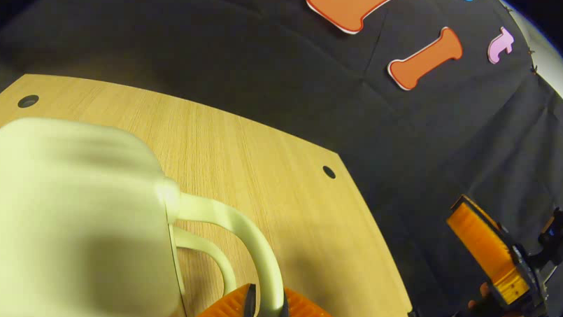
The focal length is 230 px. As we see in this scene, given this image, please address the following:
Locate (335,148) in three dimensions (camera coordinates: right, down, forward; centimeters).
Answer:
(18.5, -4.2, 75.6)

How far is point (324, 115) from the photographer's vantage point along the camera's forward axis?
0.69 metres

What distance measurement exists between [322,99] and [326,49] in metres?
0.18

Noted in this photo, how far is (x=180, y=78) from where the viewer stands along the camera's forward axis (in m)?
0.50

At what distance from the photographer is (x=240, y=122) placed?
24.24 inches

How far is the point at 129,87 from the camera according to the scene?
467 millimetres

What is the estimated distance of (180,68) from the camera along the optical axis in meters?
0.48

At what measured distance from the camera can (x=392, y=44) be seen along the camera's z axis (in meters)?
0.49

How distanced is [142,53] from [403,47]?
26.32 inches

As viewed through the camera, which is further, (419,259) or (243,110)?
(419,259)

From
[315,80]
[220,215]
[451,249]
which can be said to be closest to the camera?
[220,215]

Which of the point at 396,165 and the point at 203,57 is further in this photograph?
the point at 396,165

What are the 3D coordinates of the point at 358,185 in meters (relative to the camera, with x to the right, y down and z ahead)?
(0.295, 0.107, 0.814)

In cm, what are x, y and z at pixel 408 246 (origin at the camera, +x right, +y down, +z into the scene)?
(64.3, 46.4, 90.5)

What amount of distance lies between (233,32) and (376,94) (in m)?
0.43

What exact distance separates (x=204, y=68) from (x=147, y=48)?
0.527ft

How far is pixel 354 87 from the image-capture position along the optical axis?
1.994 feet

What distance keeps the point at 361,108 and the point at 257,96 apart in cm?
31.2

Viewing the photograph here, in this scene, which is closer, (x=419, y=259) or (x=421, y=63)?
(x=421, y=63)

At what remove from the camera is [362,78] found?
0.58m

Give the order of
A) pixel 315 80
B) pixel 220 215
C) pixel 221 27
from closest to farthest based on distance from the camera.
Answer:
pixel 220 215 → pixel 221 27 → pixel 315 80

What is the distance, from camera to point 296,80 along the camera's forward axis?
23.28 inches

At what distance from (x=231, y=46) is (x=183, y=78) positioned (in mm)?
153
